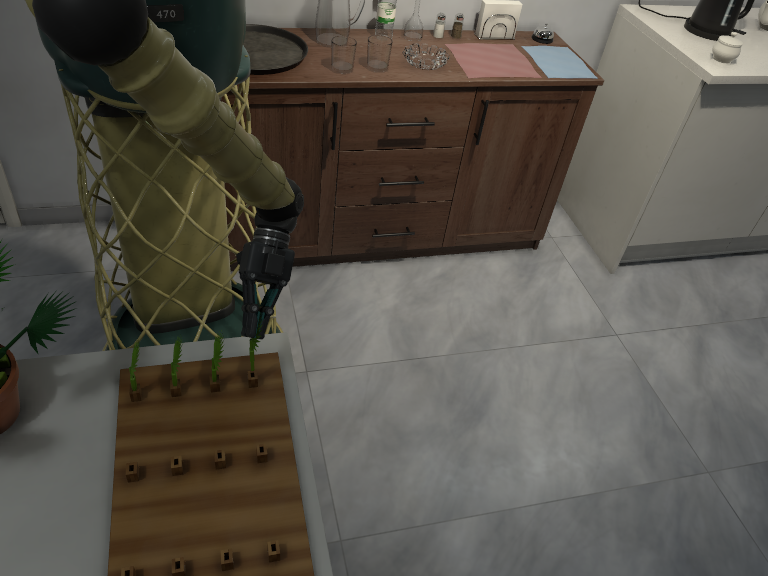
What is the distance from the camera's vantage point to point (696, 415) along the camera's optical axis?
7.344ft

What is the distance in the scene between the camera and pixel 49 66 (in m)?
2.192

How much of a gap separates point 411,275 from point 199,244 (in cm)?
102.4

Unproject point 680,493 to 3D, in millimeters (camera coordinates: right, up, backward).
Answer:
(919, -637, -2003)

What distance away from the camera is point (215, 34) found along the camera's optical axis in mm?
1192

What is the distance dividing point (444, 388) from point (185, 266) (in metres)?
1.037

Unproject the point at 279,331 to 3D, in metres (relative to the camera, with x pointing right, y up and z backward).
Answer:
(-0.337, -0.140, -2.082)

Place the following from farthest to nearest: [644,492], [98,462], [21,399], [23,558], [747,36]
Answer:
[747,36], [644,492], [21,399], [98,462], [23,558]

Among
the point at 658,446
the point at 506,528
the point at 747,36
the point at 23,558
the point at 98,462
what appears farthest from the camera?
the point at 747,36

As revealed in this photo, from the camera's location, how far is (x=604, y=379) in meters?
2.313

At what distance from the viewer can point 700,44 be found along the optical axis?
231.1 cm

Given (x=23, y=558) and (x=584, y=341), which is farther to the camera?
(x=584, y=341)

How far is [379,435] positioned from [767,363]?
1.548m

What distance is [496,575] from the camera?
175.1 centimetres

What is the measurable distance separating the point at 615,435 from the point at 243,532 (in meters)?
1.512

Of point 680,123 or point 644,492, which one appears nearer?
point 644,492

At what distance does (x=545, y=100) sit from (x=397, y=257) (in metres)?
0.838

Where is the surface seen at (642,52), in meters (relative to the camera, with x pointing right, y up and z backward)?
(0.974, 0.887, -2.436)

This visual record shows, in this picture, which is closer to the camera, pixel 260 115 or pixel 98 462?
pixel 98 462

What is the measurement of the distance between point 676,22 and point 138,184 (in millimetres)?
2062

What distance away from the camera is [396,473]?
1.945 meters

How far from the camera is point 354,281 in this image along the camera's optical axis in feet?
8.352

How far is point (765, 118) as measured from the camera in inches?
92.61
